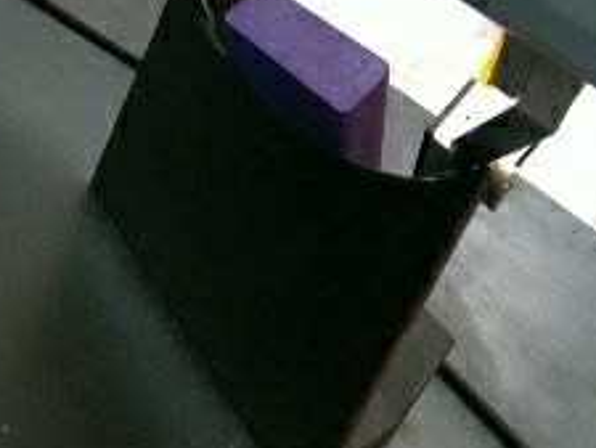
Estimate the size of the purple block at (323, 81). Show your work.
True span ≈ 5.5 cm
Opposite edges: (225, 16), (381, 120)
Span in pixels = √((381 − 225)² + (120 − 16)²) = 187 px
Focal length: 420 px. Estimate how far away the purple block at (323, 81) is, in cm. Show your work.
Depth = focal length × true span ÷ span in pixels = 420 × 5.5 ÷ 187 = 12.4 cm
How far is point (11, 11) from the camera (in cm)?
28.0
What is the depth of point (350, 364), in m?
0.101
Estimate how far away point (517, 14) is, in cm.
6.0
